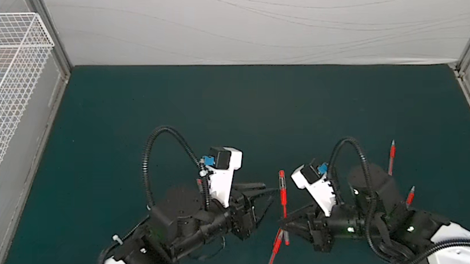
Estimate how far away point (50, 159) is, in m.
1.063
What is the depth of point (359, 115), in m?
1.147
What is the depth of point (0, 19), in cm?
77.8
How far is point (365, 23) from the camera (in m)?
1.176
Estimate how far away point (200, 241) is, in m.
0.650
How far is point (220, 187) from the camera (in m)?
0.673
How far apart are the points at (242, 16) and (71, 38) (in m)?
0.492
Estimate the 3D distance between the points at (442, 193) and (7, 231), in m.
1.018
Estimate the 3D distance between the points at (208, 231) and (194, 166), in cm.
10.4
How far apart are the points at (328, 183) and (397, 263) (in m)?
0.166
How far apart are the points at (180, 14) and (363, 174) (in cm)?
71.0
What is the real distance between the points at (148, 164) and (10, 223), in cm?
63.1
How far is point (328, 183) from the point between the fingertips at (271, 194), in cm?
10.5
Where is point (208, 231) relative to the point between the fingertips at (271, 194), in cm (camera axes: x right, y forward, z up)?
-10.3, -9.4, -3.8
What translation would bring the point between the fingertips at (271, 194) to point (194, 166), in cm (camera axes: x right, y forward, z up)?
-12.7, -8.7, 6.3
